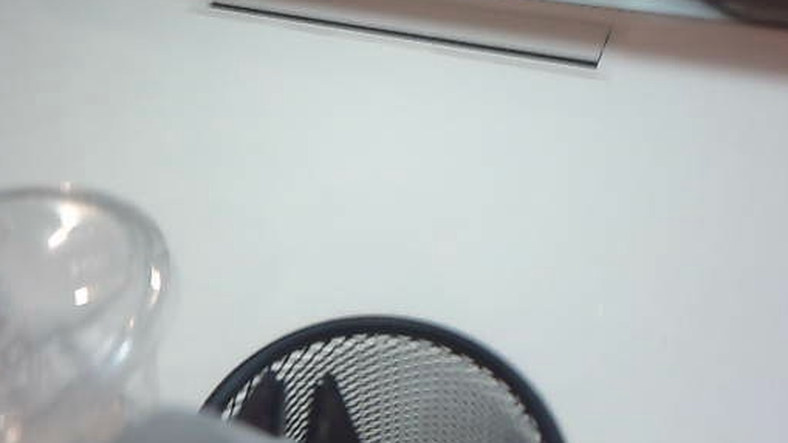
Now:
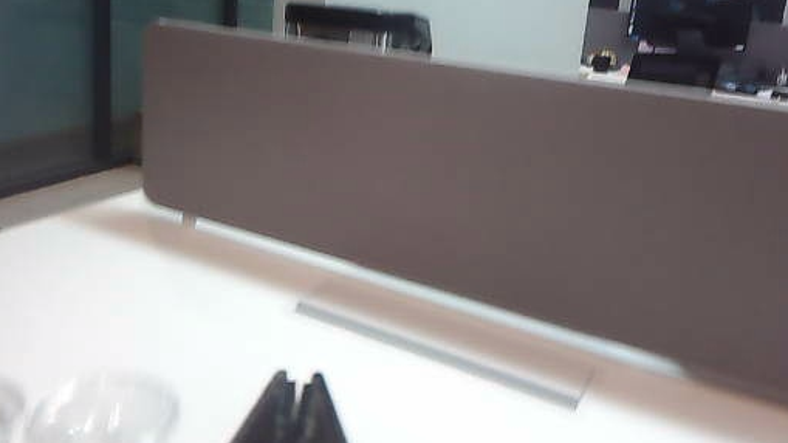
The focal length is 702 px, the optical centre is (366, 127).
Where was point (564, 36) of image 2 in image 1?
out of view
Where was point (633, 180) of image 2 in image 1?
out of view
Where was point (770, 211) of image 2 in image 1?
out of view
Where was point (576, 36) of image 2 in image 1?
out of view
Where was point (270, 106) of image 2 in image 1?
out of view
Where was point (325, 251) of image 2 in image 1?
out of view
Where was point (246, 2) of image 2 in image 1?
out of view
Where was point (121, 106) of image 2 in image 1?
out of view
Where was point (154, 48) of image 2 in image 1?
out of view
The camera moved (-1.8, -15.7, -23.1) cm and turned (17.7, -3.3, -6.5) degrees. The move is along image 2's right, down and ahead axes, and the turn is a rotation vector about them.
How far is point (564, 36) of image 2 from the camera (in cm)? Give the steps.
Same point in image 1: out of view, so can't triangulate
Depth ≈ 224.9 cm
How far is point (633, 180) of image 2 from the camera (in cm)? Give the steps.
Same point in image 1: out of view, so can't triangulate
Depth ≈ 82.0 cm
